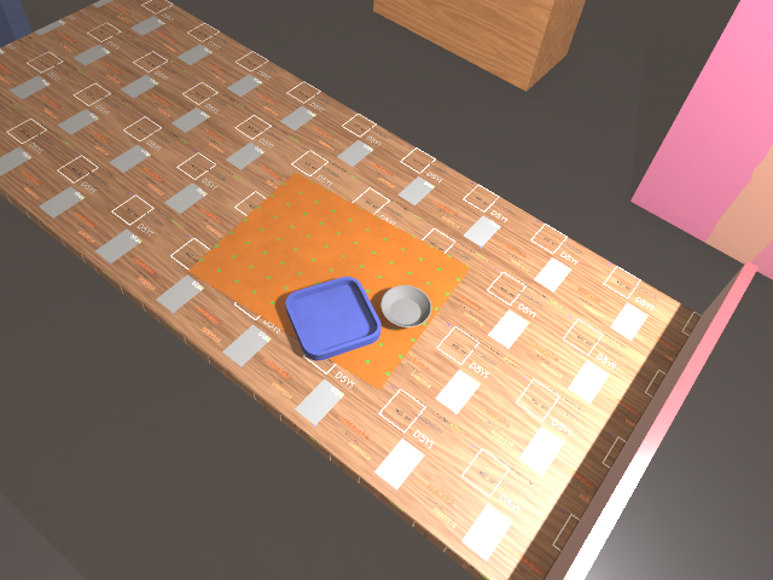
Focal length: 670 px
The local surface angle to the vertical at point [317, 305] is 90 deg.
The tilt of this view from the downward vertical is 36 deg.
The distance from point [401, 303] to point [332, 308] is 5 in.
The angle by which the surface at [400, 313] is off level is 1 deg.
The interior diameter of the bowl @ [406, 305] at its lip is 3 in.
